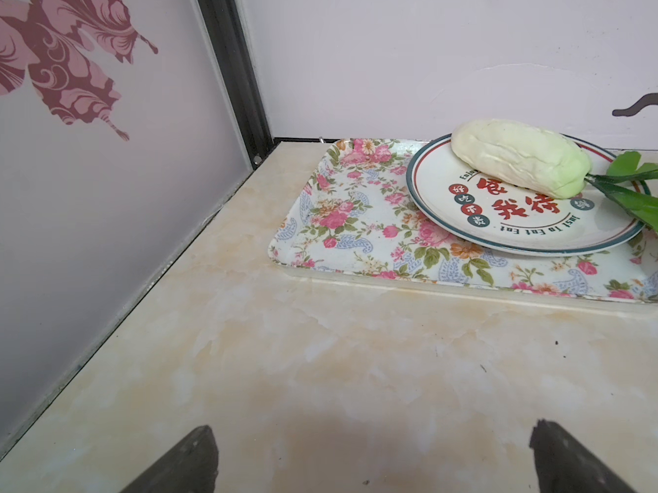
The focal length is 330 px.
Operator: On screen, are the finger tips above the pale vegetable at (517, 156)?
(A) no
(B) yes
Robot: A
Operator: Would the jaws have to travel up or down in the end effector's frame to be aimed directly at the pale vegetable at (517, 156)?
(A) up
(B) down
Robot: A
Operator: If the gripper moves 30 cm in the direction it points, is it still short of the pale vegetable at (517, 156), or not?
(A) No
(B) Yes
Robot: A
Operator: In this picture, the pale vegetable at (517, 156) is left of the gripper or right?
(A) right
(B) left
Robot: A
